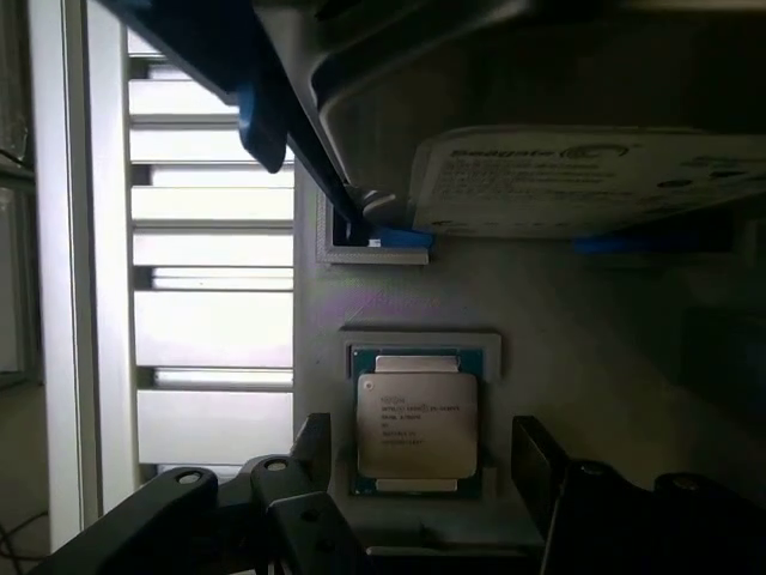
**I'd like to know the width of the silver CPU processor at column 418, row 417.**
about 4.2 centimetres

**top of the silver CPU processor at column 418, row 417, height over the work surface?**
about 1.8 centimetres

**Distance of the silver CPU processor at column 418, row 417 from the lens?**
about 16.2 centimetres

